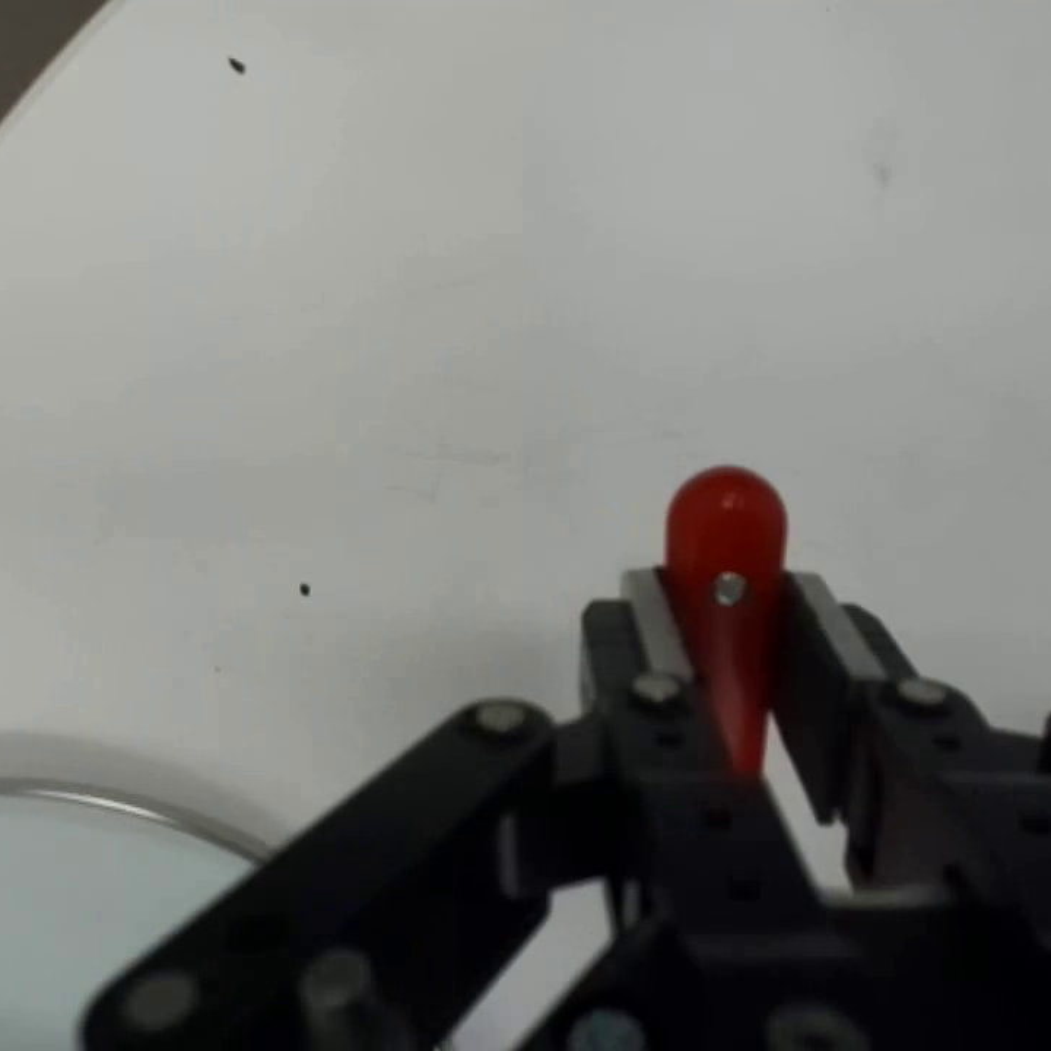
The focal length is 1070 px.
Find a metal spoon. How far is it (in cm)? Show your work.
Position in the image: (726, 533)
Opposite edges: (676, 614), (774, 623)
Size in pixels = √((774 − 676)² + (623 − 614)²) = 98 px
Physical size ≈ 1.5 cm
Distance = focal length × physical size ÷ size in pixels = 1070 × 1.5 ÷ 98 = 16.4 cm
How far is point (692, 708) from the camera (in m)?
0.126
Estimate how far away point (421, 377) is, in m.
0.249
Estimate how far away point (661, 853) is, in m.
0.095
